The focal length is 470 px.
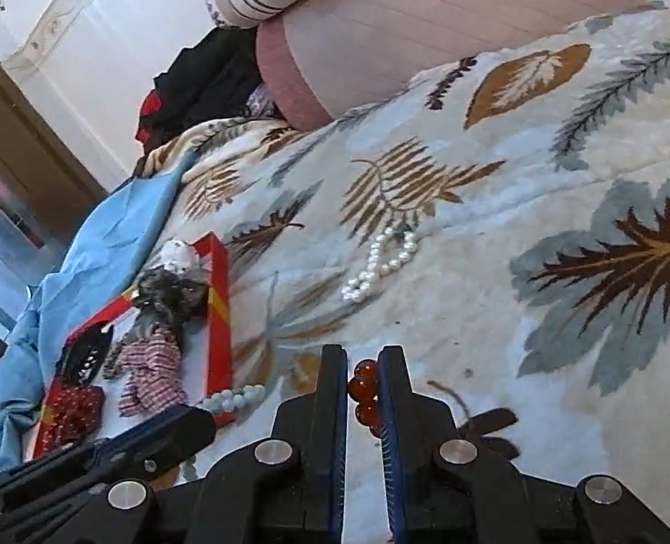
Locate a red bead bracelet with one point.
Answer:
(364, 395)

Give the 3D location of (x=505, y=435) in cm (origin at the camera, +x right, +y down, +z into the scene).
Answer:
(8.2, 8.1, 21.0)

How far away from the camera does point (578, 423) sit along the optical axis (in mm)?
190

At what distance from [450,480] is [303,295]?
317 millimetres

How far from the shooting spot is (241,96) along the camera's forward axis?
2.669 ft

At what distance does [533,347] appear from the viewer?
234mm

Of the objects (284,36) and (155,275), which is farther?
(284,36)

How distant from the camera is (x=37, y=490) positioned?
0.16 meters

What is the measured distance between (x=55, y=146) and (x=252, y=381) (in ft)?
4.21

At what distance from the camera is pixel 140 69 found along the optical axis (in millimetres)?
1096

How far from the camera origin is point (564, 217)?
0.921ft

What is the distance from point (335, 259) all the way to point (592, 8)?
1.473ft

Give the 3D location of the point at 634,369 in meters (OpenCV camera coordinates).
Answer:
(0.141, 0.049, 0.189)

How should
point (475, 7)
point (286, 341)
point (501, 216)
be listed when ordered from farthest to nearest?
point (475, 7)
point (286, 341)
point (501, 216)

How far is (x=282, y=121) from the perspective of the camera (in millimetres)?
783

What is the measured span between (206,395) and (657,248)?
0.30 meters

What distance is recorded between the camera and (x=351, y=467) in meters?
0.25

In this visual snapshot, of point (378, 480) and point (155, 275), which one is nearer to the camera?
point (378, 480)
